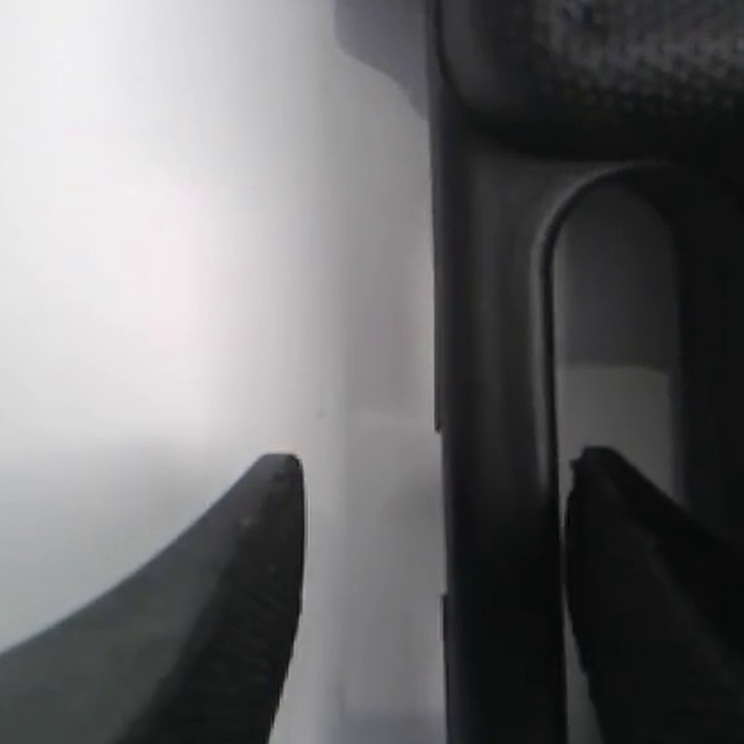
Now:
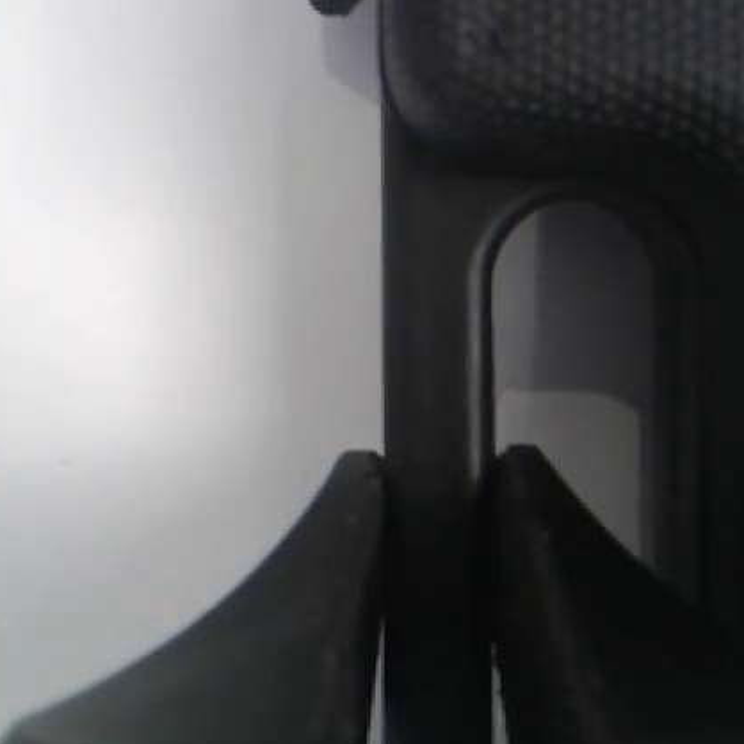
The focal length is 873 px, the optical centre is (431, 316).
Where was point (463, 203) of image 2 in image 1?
moved
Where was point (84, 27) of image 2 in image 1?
out of view
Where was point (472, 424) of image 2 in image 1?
moved
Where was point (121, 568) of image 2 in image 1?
out of view
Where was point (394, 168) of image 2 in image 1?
moved
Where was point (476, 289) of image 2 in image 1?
moved
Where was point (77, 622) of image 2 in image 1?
out of view
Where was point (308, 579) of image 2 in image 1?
on the gripper
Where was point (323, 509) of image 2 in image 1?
on the gripper
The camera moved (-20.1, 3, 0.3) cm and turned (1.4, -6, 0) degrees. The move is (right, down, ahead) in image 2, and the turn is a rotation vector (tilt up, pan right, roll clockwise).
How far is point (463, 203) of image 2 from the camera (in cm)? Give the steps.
In image 1: it moved, so can't triangulate
Depth by eye ≈ 10.5 cm
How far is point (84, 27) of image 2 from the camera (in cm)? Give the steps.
In image 1: out of view, so can't triangulate
Depth by eye ≈ 14.8 cm
